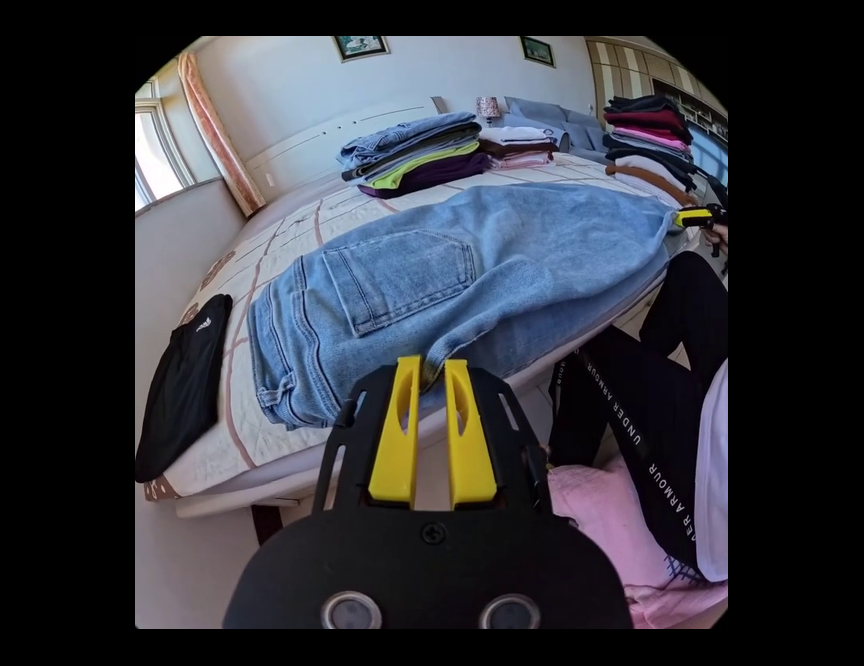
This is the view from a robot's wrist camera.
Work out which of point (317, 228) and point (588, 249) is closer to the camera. point (588, 249)
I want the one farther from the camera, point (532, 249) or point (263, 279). point (263, 279)
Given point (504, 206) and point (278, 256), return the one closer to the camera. point (504, 206)
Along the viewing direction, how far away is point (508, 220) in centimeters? 32.2
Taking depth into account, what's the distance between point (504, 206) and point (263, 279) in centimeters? 57.6
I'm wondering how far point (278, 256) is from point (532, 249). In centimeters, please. 66.1
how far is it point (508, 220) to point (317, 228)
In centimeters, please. 57.5
